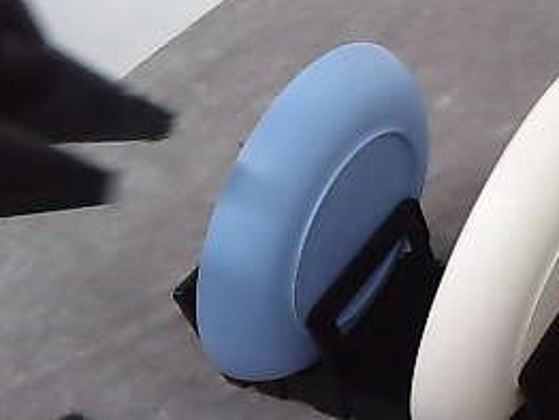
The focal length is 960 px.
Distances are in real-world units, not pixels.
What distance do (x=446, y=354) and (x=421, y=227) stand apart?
201mm

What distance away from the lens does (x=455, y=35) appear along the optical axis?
864 mm

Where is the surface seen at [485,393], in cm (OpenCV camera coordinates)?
(8.7, 7.8, 40.2)

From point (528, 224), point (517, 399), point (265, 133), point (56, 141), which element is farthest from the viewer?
point (265, 133)

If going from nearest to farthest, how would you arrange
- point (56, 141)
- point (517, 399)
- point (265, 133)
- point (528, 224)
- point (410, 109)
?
1. point (528, 224)
2. point (56, 141)
3. point (517, 399)
4. point (265, 133)
5. point (410, 109)

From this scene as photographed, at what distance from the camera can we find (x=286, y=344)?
0.514m

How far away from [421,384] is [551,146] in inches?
4.45

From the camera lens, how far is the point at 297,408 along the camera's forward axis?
57.4 cm

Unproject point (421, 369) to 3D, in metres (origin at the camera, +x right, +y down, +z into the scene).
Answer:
(0.058, 0.066, 0.391)

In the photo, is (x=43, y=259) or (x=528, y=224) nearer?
(x=528, y=224)

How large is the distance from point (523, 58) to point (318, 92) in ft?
1.215

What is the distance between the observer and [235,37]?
105.2 centimetres

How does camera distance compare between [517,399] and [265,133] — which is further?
[265,133]

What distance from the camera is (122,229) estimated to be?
821 mm

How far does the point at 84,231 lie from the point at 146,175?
7.5 cm

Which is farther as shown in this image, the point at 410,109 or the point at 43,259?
the point at 43,259

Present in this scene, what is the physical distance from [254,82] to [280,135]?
1.631 feet

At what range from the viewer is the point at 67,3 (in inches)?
58.74

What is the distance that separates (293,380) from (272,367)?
0.042 meters

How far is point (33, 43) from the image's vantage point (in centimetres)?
38.9

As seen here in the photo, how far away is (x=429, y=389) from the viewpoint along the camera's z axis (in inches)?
15.56

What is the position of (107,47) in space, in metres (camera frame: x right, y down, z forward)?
(-0.253, -0.243, 1.505)

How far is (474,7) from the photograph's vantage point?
0.892 metres
